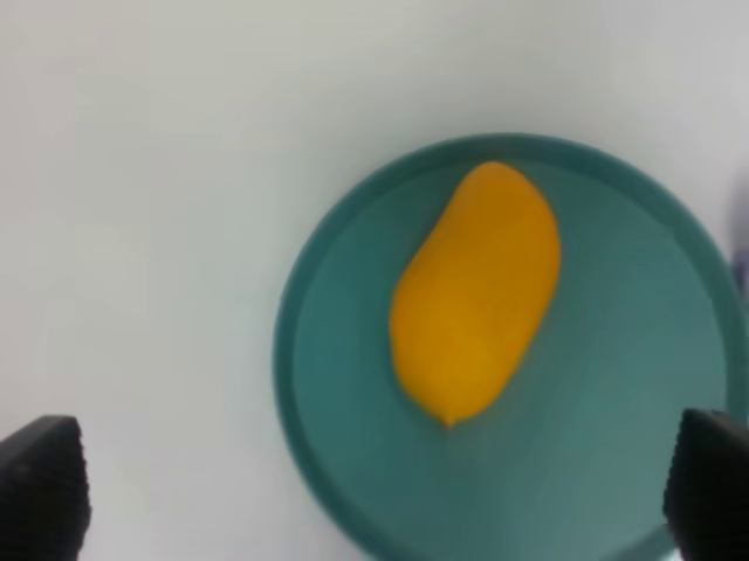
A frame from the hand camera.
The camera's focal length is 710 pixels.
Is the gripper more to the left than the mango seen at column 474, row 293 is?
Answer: Yes.
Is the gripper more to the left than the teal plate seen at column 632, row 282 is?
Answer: Yes.
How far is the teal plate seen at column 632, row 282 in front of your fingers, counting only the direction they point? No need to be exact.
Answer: 0.22 metres from the fingertips.
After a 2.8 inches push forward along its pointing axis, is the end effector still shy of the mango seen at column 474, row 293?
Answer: Yes.
